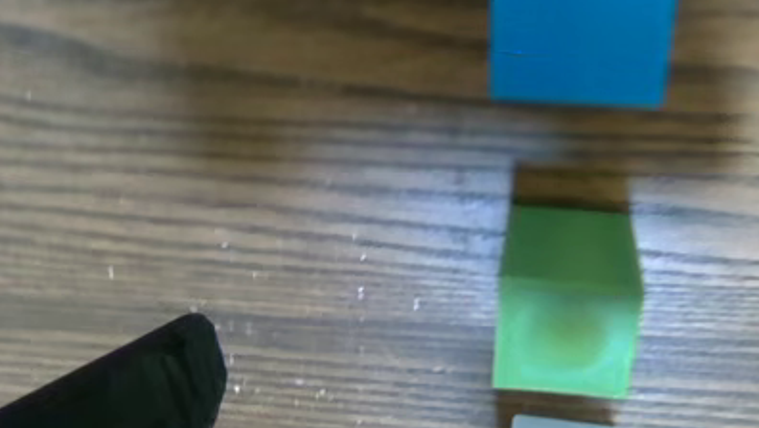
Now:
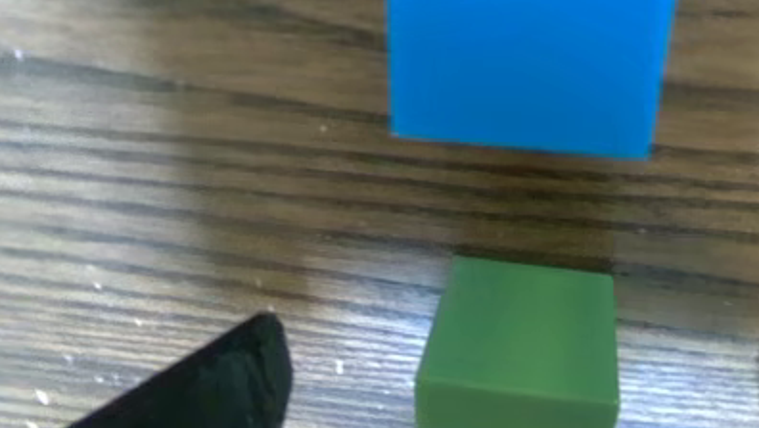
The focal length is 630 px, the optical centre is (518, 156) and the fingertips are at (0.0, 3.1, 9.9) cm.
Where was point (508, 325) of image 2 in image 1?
[560, 246]
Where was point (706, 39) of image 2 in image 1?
[691, 31]
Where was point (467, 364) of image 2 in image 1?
[535, 270]
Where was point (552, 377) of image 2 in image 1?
[597, 276]
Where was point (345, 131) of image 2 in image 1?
[430, 111]
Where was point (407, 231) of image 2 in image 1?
[474, 187]
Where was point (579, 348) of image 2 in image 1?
[613, 261]
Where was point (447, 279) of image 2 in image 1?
[506, 224]
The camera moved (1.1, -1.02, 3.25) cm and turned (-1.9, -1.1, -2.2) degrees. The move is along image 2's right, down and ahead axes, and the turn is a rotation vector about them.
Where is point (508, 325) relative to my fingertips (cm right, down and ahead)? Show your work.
Same point in image 1: (560, 246)
Lens distortion: small
Corrected for the turn = (560, 246) rotated by (1.9, 1.1, 2.2) degrees = (569, 227)
Disparity in y = 227 - 325 = -98 px
Pixels from centre = 227 - 156 = 71 px
Depth = (focal length * move down - pixels from centre * move ahead) / disparity = (630 * (-1.02) - 71 * 3.25) / (-98) = (-642.6 - 230.75) / (-98) = -873.35 / (-98) = 8.9 cm
Right of the camera = (x - centre x) * depth / focal length = (508 - 518) * 8.9 / 630 = -0.1 cm
Down from the camera = (y - centre y) * depth / focal length = (325 - 156) * 8.9 / 630 = 2.4 cm
Offset = (right, down, depth) - fingertips = (-0.1, 2.4, 8.9) - (0.0, 3.1, 9.9) = (-0.1, -0.7, -1.0) cm
Between the fingers? maybe
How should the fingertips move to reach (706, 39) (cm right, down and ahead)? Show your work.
Same point in image 1: (691, 31)
Lens distortion: small
Corrected for the turn = (691, 31) rotated by (1.9, 1.1, 2.2) degrees = (710, 15)
Disparity in y = 15 - 39 = -24 px
Pixels from centre = 15 - 156 = -141 px
Depth = (focal length * move down - pixels from centre * move ahead) / disparity = (630 * (-1.02) - (-141) * 3.25) / (-24) = (-642.6 - (-458.25)) / (-24) = -184.35 / (-24) = 7.7 cm
Right of the camera = (x - centre x) * depth / focal length = (706 - 518) * 7.7 / 630 = 2.3 cm
Down from the camera = (y - centre y) * depth / focal length = (39 - 156) * 7.7 / 630 = -1.4 cm
Offset = (right, down, depth) - fingertips = (2.3, -1.4, 7.7) - (0.0, 3.1, 9.9) = (2.3, -4.5, -2.2) cm
Between the fingers? no
